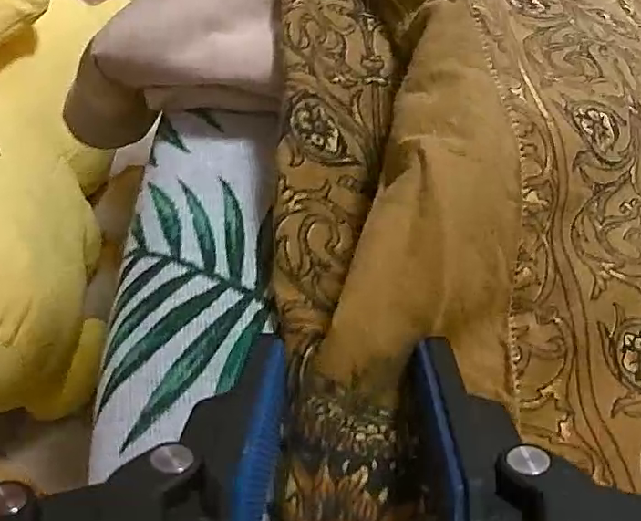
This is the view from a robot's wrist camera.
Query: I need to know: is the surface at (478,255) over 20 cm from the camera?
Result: Nope
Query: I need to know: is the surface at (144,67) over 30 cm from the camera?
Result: Nope
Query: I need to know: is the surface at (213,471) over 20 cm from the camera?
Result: Nope
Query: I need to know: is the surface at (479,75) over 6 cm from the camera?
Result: Yep
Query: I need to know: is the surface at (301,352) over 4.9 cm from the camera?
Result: Yep
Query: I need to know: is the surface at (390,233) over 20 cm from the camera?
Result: Nope
